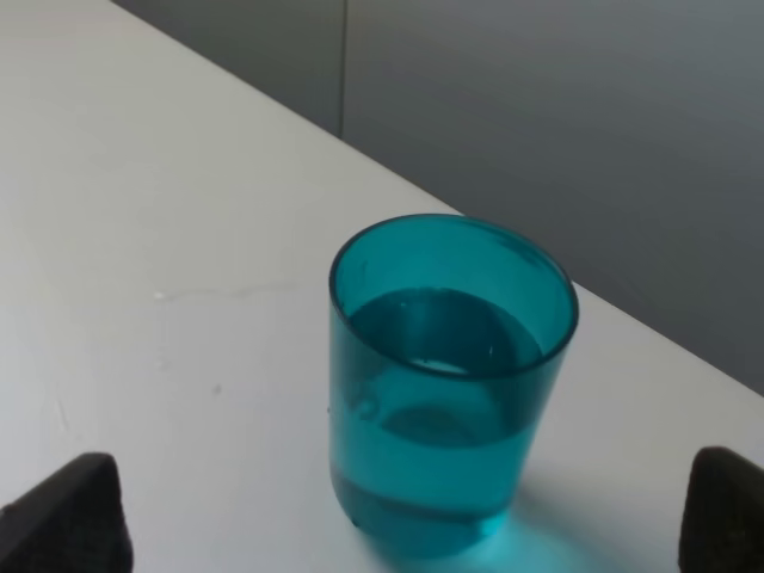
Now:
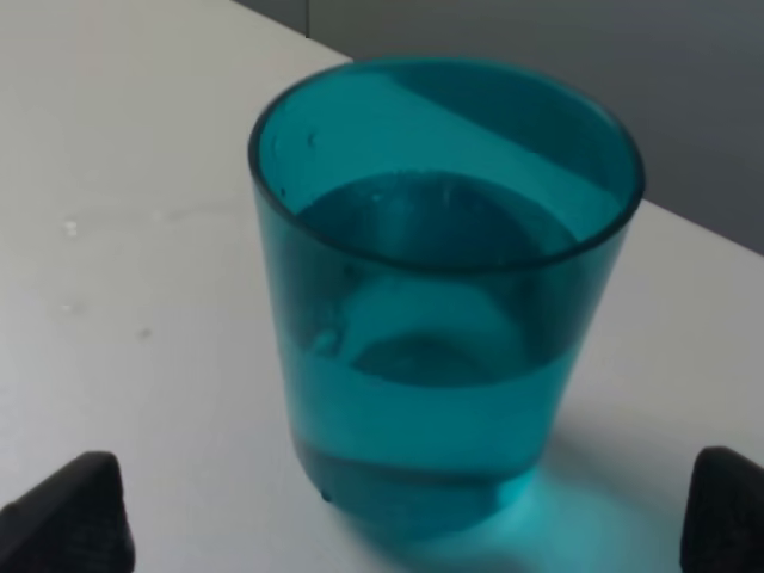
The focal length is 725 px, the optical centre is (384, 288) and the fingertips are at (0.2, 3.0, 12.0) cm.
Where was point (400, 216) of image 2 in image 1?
[421, 319]
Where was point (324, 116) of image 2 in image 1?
[375, 251]
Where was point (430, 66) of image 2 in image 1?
[449, 221]
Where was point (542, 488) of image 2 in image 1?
[512, 528]
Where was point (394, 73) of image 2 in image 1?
[424, 224]
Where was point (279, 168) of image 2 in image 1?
[344, 289]
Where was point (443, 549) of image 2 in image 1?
[437, 568]
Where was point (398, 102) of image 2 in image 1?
[425, 242]
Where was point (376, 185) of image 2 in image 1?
[404, 296]
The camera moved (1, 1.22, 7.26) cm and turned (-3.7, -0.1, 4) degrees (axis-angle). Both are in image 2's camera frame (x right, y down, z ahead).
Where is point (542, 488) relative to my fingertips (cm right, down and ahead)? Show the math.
Match in image 1: (512, 528)
Lens distortion: small, but the parallax is too slight for a reliable depth
Estimated depth ≈ 20.2 cm
Right of the camera = (x − centre x) × depth ÷ focal length = (542 − 384) × 20.2 ÷ 725 = 4.4 cm
Down from the camera = (y − centre y) × depth ÷ focal length = (488 − 288) × 20.2 ÷ 725 = 5.6 cm
Offset = (right, down, depth) − fingertips = (4.4, 5.6, 20.2) − (0.2, 3.0, 12.0) = (4.2, 2.6, 8.2) cm
Between the fingers? no
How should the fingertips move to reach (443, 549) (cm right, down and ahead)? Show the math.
Match in image 1: (437, 568)
Lens distortion: small
With the camera's turn undone = (437, 568) rotated by (3.7, 0.1, -4) degrees = (454, 511)
Disparity in y = 511 − 549 = -38 px
Pixels from centre = 511 − 288 = 223 px
Depth = (focal length × move down − pixels from centre × move ahead) ÷ disparity = (725 × 1.22 − 223 × 7.26) ÷ (-38) = (884.5 − 1618.98) ÷ (-38) = -734.48 ÷ (-38) = 19.3 cm
Right of the camera = (x − centre x) × depth ÷ focal length = (443 − 384) × 19.3 ÷ 725 = 1.6 cm
Down from the camera = (y − centre y) × depth ÷ focal length = (549 − 288) × 19.3 ÷ 725 = 6.9 cm
Offset = (right, down, depth) − fingertips = (1.6, 6.9, 19.3) − (0.2, 3.0, 12.0) = (1.4, 3.9, 7.3) cm
Between the fingers? no
